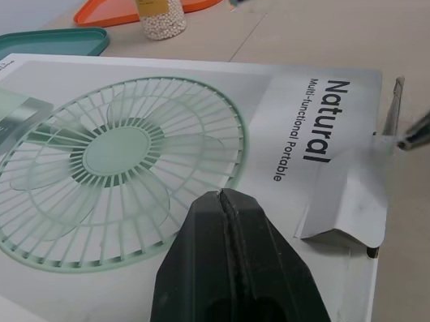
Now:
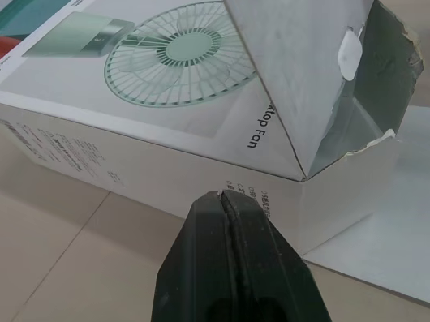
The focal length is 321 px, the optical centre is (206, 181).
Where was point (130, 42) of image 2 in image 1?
[39, 136]
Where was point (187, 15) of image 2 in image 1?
[123, 96]
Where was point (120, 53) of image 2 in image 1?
[20, 155]
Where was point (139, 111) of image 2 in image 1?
[18, 275]
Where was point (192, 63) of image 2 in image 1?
[117, 182]
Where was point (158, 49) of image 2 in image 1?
[73, 152]
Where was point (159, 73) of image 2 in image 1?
[65, 197]
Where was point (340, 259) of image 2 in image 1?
out of view
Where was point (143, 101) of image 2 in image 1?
[27, 254]
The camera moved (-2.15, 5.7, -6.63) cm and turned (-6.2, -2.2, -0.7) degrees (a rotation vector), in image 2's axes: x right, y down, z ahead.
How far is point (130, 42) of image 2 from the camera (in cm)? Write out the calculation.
Match in image 1: (39, 136)
Lens distortion: small
Without the rotation = (39, 136) rotated by (6.2, 2.2, 0.7) degrees = (52, 99)
Parallax in x = 52 - 130 = -78 px
Pixels from centre = 52 - 206 = -154 px
Depth = (focal length * move right - pixels from centre * move ahead) / parallax = (321 * (-2.15) - (-154) * (-6.63)) / (-78) = (-690.15 - 1021.02) / (-78) = -1711.17 / (-78) = 21.9 cm
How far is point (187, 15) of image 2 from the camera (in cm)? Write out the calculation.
Match in image 1: (123, 96)
Lens distortion: small
Without the rotation = (123, 96) rotated by (6.2, 2.2, 0.7) degrees = (135, 58)
Parallax in x = 135 - 187 = -52 px
Pixels from centre = 135 - 206 = -71 px
Depth = (focal length * move right - pixels from centre * move ahead) / parallax = (321 * (-2.15) - (-71) * (-6.63)) / (-52) = (-690.15 - 470.73) / (-52) = -1160.88 / (-52) = 22.3 cm
